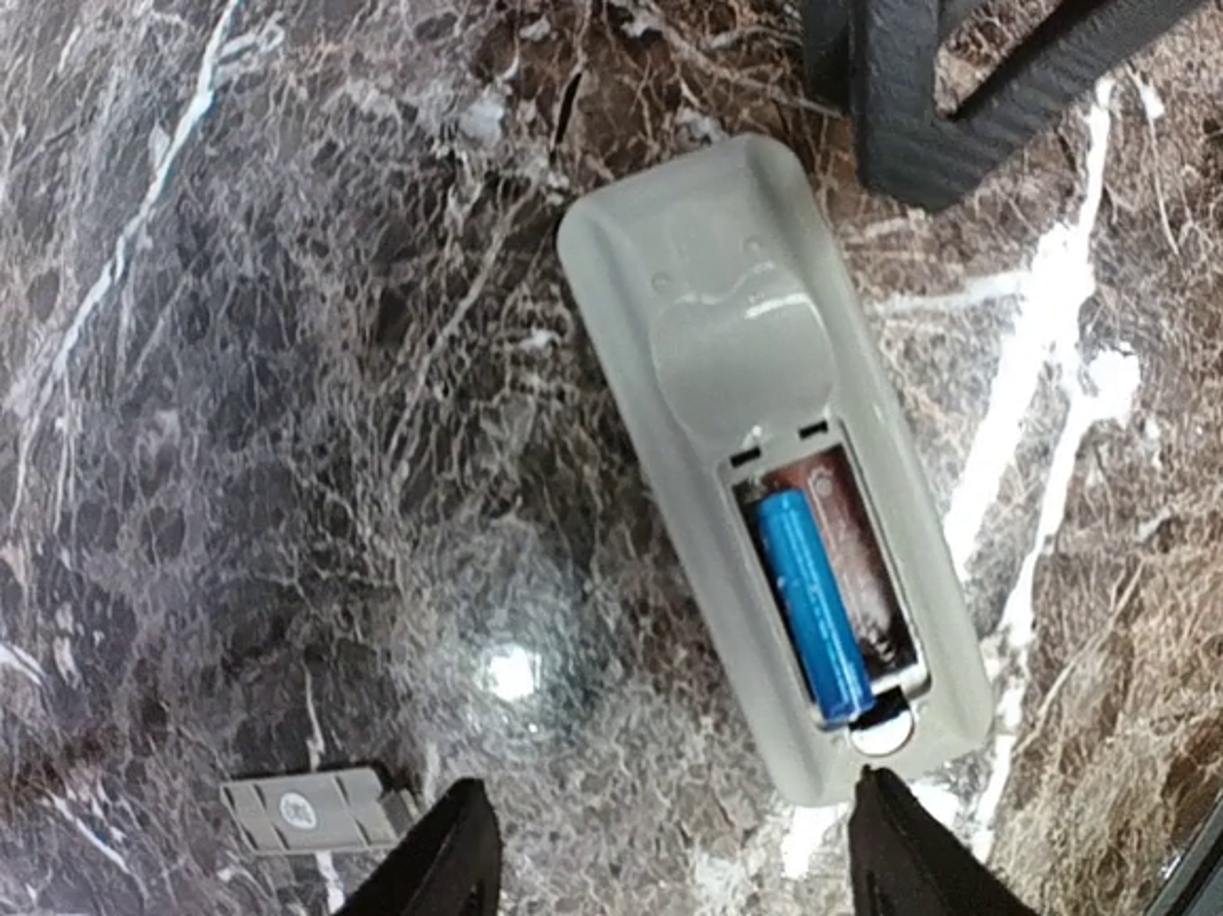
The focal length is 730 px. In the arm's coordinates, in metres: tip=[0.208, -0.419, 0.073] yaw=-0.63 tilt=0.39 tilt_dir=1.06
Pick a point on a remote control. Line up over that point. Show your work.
Remote control: at (733, 371)
Where the gripper would land: (688, 669)
Error right in the picture ~ 0.010 m
Error up in the picture ~ 0.061 m
Picture right, in the arm's axes = (cos(yaw), sin(yaw)) = (cos(-0.63), sin(-0.63)) = (0.808, -0.589)
Picture up, in the arm's axes = (-sin(yaw), cos(yaw)) = (0.589, 0.808)
Move = error right * picture right + error up * picture up = 0.010 * (0.808, -0.589) + 0.061 * (0.589, 0.808) = (0.044, 0.043) m
Target = tip + move = (0.208, -0.419) + (0.044, 0.043) = (0.252, -0.376) m
Distance to move = sqrt(0.044**2 + 0.043**2) = 0.062 m
Lined up before the move (within 0.02 m)? 0.062 >= 0.02, so no
